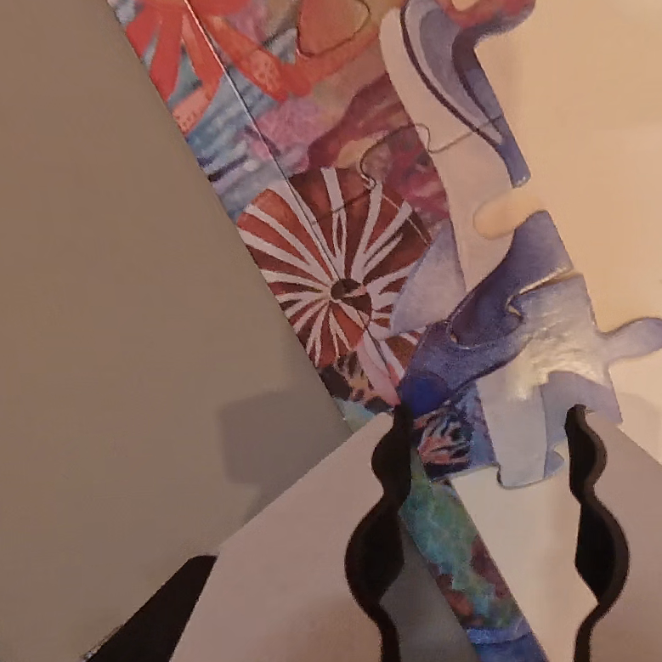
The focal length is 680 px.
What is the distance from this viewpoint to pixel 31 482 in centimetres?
18.5

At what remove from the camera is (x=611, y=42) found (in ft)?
0.474

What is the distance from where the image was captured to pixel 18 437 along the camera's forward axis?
185mm

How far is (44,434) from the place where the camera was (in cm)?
18.3

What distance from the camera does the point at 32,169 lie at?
17.9cm

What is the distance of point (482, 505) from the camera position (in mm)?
155

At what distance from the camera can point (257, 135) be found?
16.5 cm

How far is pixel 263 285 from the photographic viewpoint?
0.547 ft

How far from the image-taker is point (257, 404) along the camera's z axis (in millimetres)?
168
